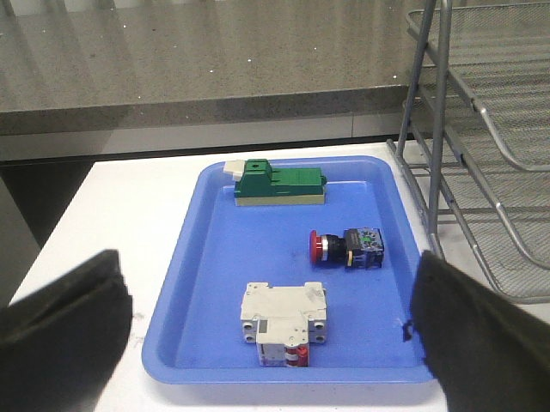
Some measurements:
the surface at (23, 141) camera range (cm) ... 67.1
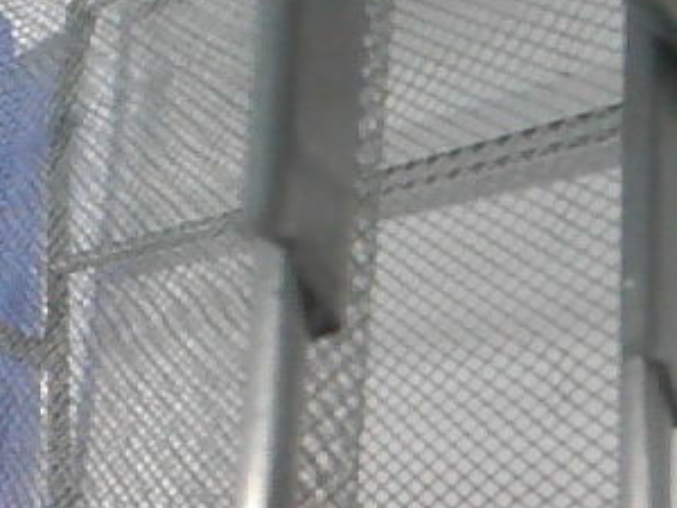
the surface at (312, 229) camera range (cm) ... 10.5
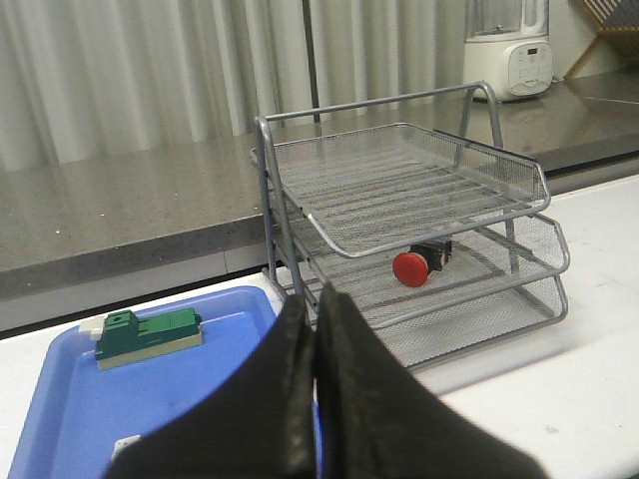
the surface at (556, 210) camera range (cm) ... 86.3
